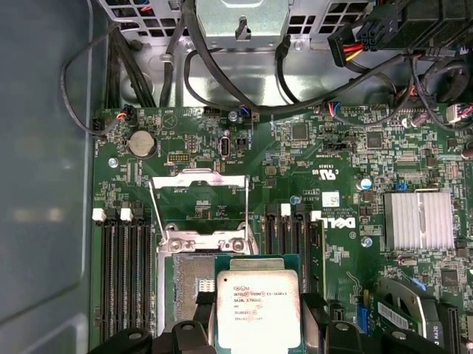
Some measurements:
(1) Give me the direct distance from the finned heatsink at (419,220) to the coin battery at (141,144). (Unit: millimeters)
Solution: Best guess: 213 mm.
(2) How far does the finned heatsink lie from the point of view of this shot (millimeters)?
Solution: 209 mm from the camera.
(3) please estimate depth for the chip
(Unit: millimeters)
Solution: The chip sits about 145 mm away.
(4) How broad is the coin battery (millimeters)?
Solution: roughly 24 mm
